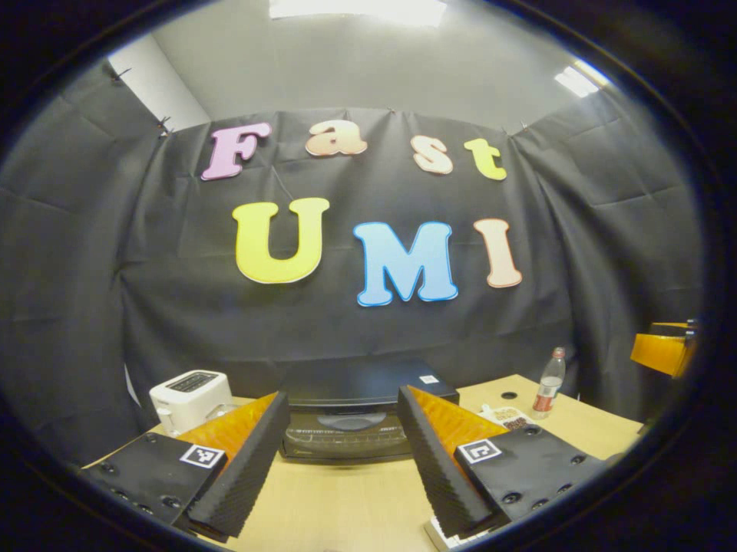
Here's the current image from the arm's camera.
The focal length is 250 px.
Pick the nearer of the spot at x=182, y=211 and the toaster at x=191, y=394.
the toaster at x=191, y=394
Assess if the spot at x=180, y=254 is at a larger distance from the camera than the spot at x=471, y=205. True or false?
false
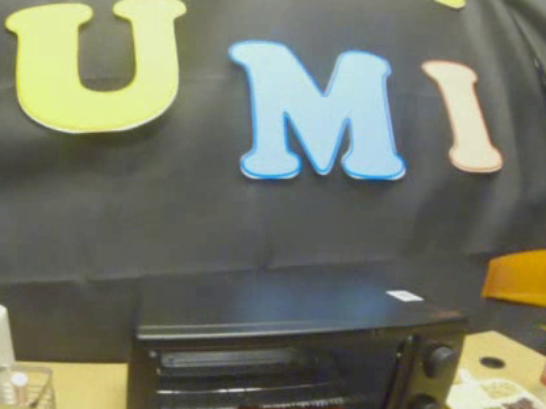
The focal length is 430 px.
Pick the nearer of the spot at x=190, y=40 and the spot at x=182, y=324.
the spot at x=182, y=324
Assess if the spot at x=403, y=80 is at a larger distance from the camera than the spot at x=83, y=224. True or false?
true
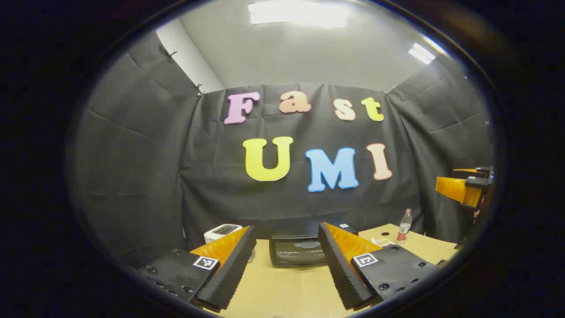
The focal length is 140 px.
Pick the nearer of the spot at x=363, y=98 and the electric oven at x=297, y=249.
the electric oven at x=297, y=249
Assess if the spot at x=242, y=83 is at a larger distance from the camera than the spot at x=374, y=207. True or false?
true
